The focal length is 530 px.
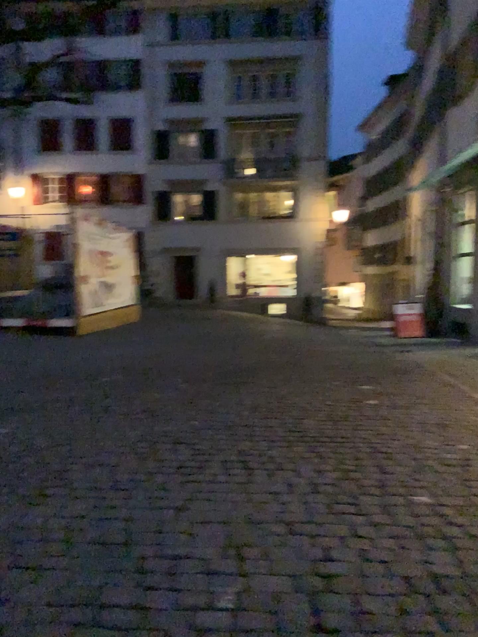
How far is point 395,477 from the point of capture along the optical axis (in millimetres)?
3438

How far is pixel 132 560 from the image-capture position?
7.90 feet

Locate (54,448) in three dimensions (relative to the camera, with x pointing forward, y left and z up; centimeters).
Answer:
(387, 134, -100)

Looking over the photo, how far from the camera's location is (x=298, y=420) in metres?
4.78

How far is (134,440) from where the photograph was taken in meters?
4.12

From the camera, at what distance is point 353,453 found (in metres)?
3.91

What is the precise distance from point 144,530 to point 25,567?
0.59 meters

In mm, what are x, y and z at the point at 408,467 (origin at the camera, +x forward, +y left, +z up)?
(3621, -1168, -1072)

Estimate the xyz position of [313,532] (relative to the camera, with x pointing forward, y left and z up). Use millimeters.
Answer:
(2691, -386, -1127)

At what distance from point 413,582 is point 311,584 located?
17.5 inches

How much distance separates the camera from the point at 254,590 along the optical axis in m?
2.20

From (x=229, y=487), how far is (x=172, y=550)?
0.79m

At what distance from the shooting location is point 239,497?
3105 mm

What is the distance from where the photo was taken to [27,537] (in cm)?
258

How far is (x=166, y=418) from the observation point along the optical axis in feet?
15.7
